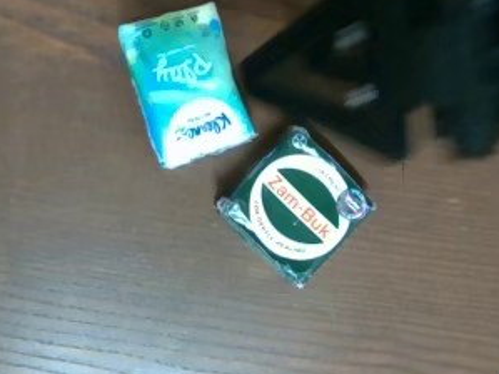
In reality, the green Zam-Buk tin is 2.5 in wide.
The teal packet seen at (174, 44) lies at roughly 10.8 in from the camera.
